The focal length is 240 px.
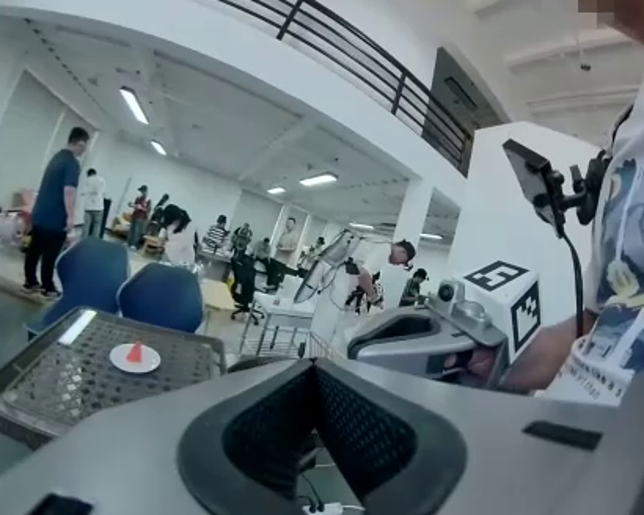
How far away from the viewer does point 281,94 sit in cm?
189.4

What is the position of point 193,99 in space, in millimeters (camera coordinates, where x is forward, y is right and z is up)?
(2648, -1773, 2209)

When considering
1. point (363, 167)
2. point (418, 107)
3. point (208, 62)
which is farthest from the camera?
point (363, 167)

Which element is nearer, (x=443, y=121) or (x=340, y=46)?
(x=340, y=46)

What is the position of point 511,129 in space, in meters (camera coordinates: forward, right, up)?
(2.735, 2.833, 1.840)

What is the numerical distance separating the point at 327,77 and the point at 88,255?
2424mm

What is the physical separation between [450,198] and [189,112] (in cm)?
430.2

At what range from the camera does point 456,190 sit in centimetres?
316.6

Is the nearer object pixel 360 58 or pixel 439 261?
pixel 360 58

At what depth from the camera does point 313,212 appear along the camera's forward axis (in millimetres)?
5204

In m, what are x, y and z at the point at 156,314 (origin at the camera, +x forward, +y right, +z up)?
(1.055, -0.850, -0.308)

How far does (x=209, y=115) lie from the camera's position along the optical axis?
3.156 m

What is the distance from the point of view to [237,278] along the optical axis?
3.416 metres

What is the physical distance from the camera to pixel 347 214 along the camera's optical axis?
5288 mm

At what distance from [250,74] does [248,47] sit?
26.2 cm

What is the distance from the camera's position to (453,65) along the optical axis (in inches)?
151.55

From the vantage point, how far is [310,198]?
5.176 metres

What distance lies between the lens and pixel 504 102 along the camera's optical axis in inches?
138.73

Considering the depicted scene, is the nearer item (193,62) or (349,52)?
(193,62)

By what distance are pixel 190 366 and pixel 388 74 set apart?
3512 millimetres

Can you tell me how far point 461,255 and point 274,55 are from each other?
3.360 metres

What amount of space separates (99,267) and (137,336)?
0.666 meters

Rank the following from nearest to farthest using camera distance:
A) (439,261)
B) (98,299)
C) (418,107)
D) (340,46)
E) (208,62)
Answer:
(98,299) < (208,62) < (340,46) < (418,107) < (439,261)
